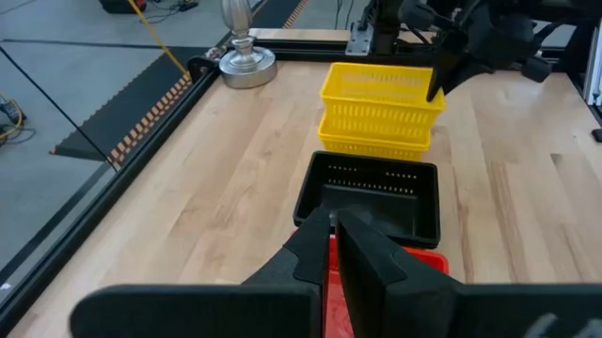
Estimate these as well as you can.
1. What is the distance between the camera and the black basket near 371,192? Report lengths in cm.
That's 42.4 cm.
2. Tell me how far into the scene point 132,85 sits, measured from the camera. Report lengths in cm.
The camera is 239.7 cm from point 132,85.
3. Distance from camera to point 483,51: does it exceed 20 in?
Nope.
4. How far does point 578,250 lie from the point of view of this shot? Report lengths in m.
That's 0.348 m.
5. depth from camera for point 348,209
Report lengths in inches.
Somewhere near 16.1 in.
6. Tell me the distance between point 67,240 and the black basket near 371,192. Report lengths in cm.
Around 41.0 cm, point to point.
